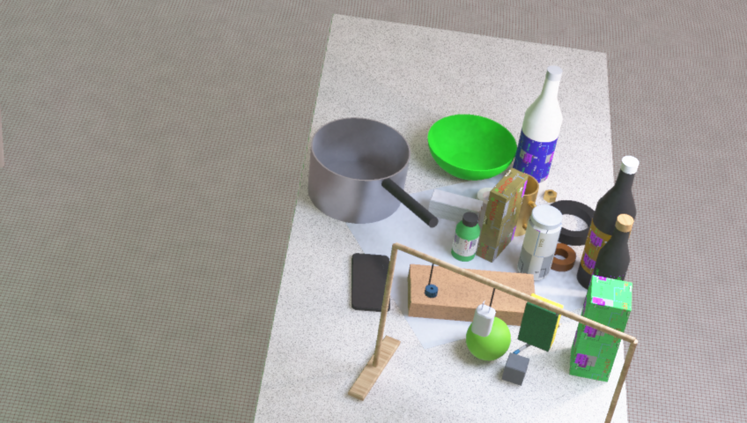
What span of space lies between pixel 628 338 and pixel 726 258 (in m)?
1.94

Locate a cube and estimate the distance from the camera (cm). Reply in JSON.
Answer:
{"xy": [515, 368], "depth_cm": 263.4}

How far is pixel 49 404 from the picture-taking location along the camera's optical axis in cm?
350.0

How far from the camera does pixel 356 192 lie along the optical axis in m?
2.88

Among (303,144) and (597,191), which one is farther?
(303,144)

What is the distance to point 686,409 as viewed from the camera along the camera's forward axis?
372.4 centimetres

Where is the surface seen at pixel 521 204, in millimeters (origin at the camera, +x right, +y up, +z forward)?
(290, 15, 2887)

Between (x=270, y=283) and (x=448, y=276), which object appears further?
(x=270, y=283)

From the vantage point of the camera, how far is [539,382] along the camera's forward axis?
2666 millimetres

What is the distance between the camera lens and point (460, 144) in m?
3.15

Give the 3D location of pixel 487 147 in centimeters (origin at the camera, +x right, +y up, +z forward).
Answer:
(24.4, 13.6, 314.2)

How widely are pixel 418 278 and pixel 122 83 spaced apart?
6.420 ft

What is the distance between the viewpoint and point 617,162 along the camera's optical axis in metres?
4.45

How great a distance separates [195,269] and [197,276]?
2.7 cm

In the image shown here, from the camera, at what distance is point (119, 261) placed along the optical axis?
3.89 meters

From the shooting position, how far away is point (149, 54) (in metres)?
4.59

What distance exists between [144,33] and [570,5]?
1.47m

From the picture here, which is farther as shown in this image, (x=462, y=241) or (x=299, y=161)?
(x=299, y=161)
